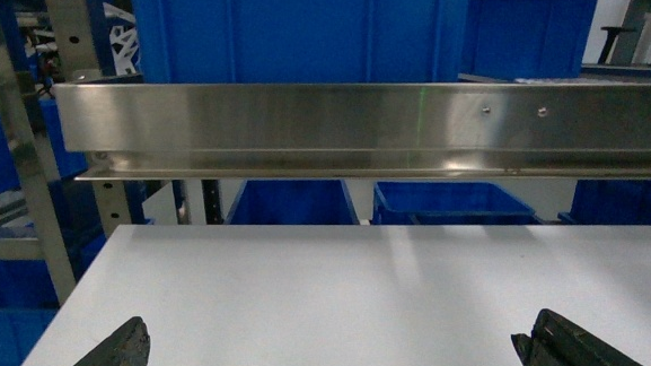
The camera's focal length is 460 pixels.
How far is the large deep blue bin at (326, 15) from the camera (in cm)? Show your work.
True size ≈ 32.3 cm
Endpoints: (137, 15), (466, 15)
Apparent size = 466 − 137 = 329 px
Distance from the camera = focal length × true size ÷ apparent size = 460 × 32.3 ÷ 329 = 45.2 cm
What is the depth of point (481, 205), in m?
1.562
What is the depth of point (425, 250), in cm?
52.4
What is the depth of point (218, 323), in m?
0.422
